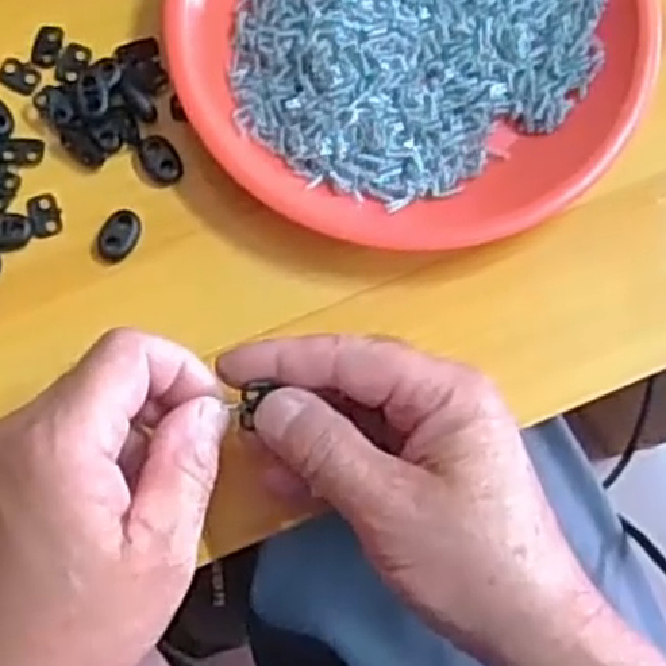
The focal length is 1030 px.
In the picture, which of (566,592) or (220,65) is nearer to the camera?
(566,592)

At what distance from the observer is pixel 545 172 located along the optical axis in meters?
0.421

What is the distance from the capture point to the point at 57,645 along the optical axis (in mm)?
299

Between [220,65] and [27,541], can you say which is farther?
[220,65]

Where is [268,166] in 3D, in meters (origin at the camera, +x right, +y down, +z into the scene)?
(-0.026, -0.067, 0.410)

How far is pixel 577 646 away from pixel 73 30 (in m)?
0.315

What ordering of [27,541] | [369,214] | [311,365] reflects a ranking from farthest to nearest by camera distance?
[369,214] > [311,365] > [27,541]

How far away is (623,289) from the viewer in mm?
429

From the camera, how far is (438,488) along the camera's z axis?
0.330 meters

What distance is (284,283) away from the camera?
1.381 feet

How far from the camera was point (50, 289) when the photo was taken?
16.36 inches

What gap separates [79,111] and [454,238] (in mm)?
162

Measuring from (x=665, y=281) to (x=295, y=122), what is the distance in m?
0.164

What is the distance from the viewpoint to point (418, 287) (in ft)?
1.360

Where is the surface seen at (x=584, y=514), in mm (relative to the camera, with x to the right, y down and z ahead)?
(126, 91, 533)

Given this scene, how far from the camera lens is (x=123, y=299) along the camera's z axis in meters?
0.418

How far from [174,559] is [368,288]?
0.146 metres

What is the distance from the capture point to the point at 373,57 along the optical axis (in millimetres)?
417

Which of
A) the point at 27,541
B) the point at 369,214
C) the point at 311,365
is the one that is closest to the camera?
the point at 27,541

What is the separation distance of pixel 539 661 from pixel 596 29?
0.256 metres

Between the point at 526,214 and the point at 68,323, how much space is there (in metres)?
0.189

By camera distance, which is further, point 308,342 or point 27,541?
point 308,342

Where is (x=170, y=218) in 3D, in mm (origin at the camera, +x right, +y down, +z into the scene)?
(-67, -48, 422)
